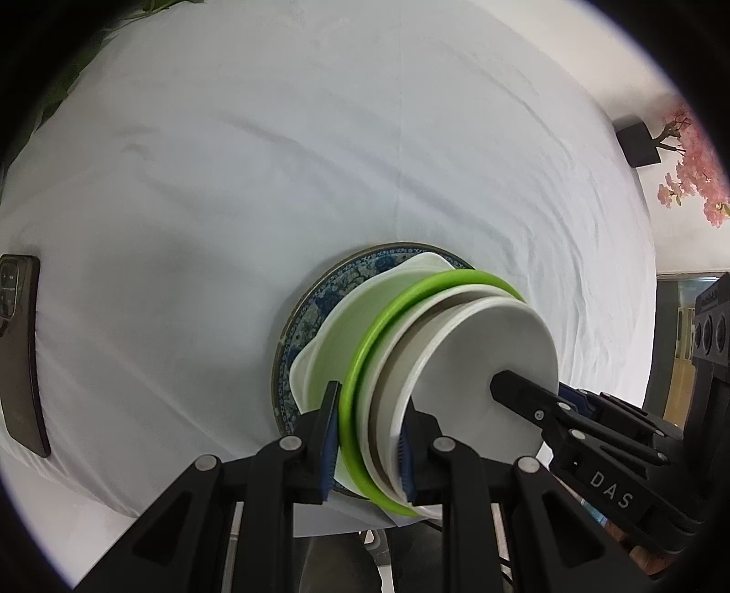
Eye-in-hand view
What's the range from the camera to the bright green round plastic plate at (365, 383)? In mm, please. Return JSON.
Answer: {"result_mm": 104}
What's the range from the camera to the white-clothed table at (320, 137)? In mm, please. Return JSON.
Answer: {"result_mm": 162}
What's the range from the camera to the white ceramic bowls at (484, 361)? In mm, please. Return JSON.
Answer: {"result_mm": 143}
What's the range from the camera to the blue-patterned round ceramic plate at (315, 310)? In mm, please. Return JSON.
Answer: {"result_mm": 153}
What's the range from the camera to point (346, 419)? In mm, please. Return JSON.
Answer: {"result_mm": 105}
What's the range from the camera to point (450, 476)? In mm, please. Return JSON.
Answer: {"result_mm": 64}
